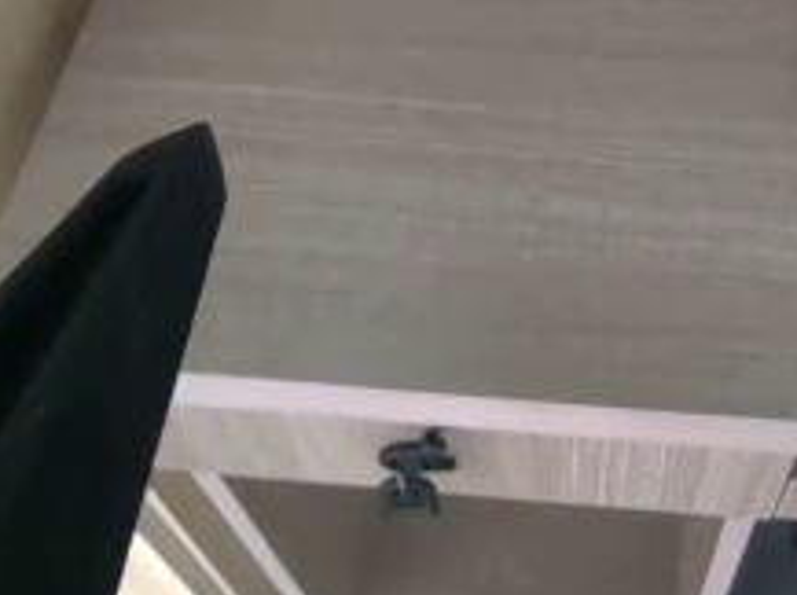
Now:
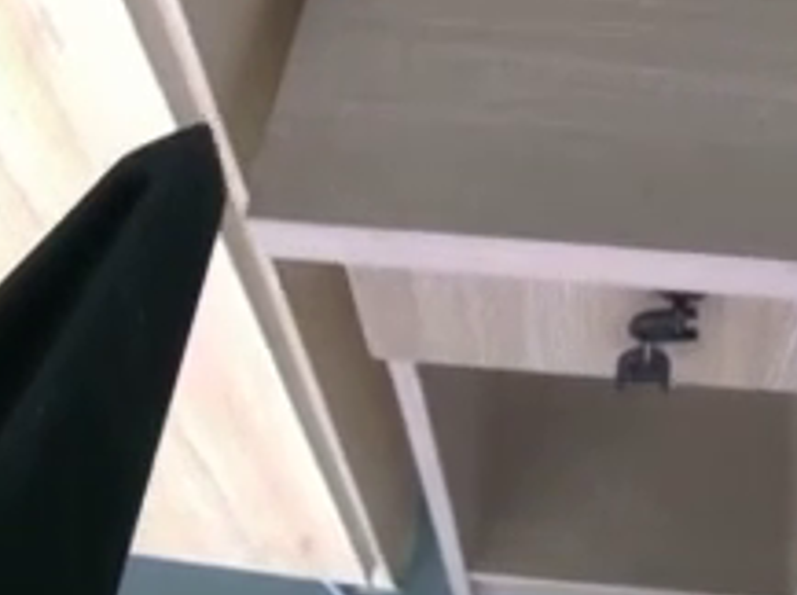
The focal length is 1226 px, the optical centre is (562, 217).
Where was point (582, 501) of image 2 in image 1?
[465, 567]
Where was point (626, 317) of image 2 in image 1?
[379, 447]
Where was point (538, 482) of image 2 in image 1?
[420, 547]
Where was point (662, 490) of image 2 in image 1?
[549, 554]
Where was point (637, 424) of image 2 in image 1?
hidden
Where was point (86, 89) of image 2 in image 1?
out of view
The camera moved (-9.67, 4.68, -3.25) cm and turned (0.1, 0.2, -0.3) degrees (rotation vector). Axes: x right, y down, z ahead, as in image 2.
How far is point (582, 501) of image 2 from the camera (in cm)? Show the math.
Match in image 1: (465, 567)
Lens distortion: small
Corrected for the turn = (465, 567) rotated by (-0.1, -0.2, 0.3) degrees = (459, 569)
Shift in x = 459 - 582 = -123 px
Pixels from centre = 459 - 562 = -103 px
Depth = (focal length × move right - pixels from centre × move ahead) / shift = (1226 × (-9.67) - (-103) × (-3.25)) / (-123) = (-11855.42 - 334.75) / (-123) = -12190.17 / (-123) = 99.1 cm
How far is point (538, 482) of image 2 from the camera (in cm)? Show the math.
Match in image 1: (420, 547)
Lens distortion: small
Corrected for the turn = (420, 547) rotated by (-0.1, -0.2, 0.3) degrees = (414, 549)
Shift in x = 414 - 538 = -124 px
Pixels from centre = 414 - 562 = -148 px
Depth = (focal length × move right - pixels from centre × move ahead) / shift = (1226 × (-9.67) - (-148) × (-3.25)) / (-124) = (-11855.42 - 481) / (-124) = -12336.42 / (-124) = 99.5 cm
